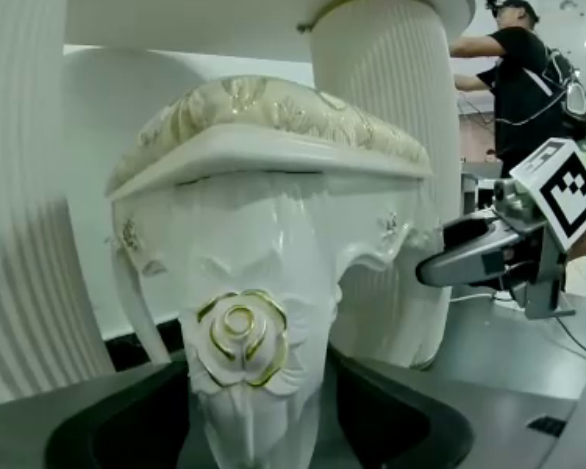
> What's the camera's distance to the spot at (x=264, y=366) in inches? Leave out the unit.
2.4
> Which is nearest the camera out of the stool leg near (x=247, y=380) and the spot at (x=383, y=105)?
stool leg near (x=247, y=380)
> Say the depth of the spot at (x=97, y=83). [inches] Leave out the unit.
13.5
